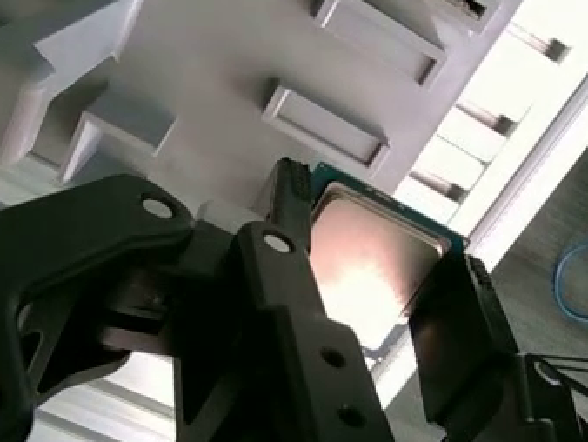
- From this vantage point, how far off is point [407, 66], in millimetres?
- Approx. 304 mm.
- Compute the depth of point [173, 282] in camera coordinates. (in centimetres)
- Approx. 10.6 cm.
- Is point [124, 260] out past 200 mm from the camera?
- No.
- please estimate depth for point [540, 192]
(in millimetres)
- Approx. 341 mm.
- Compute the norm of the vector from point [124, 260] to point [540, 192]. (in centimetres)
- Approx. 28.4 cm.
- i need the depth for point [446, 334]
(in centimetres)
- Approx. 13.8 cm.
